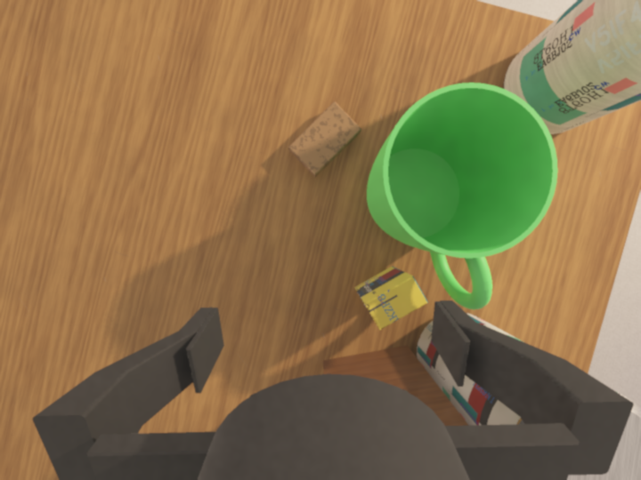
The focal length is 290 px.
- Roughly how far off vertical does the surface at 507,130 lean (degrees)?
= 1
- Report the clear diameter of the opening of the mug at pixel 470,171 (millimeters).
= 83
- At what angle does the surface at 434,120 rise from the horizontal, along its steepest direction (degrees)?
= 87
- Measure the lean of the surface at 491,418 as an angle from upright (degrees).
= 0
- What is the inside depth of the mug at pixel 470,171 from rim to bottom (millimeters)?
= 85
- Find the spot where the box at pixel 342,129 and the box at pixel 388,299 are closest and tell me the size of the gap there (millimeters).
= 94
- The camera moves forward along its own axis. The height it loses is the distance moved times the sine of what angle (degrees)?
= 89
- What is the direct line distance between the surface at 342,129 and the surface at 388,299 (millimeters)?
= 132
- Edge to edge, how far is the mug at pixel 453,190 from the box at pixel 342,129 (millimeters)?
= 26
